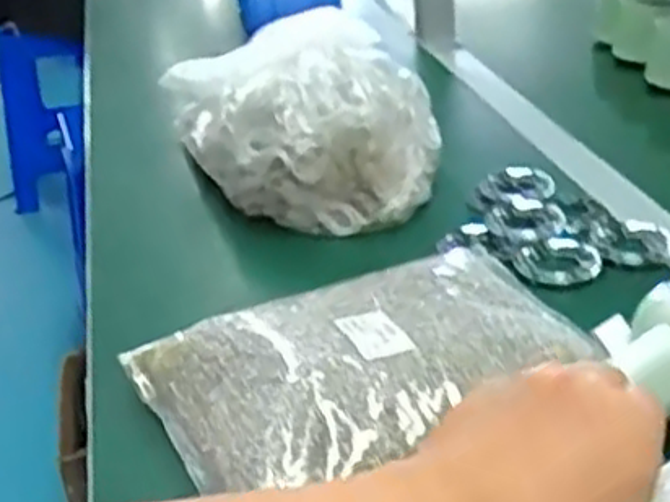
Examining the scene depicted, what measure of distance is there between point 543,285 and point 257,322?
0.689 ft

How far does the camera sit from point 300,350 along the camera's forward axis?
1.870 feet

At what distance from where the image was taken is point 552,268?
28.13 inches

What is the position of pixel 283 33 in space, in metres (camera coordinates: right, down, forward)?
(-0.045, -0.193, 0.892)

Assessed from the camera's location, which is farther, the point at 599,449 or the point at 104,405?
the point at 104,405

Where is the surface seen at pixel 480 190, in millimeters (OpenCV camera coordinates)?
(117, -49, 816)

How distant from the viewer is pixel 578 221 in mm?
755

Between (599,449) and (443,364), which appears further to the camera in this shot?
(443,364)

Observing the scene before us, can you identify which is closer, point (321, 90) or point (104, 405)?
point (321, 90)

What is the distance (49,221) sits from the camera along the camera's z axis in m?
2.814

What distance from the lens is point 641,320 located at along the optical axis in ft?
1.813

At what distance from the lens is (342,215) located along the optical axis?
78.0 cm

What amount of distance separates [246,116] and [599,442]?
19.17 inches

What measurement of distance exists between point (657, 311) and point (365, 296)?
0.172 m

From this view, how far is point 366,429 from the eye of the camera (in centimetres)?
51.4

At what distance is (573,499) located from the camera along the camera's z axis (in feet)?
1.227

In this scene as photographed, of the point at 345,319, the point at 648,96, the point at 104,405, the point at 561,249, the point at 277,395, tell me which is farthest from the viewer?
the point at 648,96

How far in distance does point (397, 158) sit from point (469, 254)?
116 mm

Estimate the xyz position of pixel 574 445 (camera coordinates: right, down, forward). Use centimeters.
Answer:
(9.0, 7.4, 38.1)

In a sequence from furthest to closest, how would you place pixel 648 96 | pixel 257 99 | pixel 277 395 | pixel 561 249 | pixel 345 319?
pixel 648 96
pixel 257 99
pixel 561 249
pixel 345 319
pixel 277 395

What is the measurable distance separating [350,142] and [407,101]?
64 mm

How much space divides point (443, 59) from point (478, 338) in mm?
698

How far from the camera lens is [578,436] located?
383 millimetres
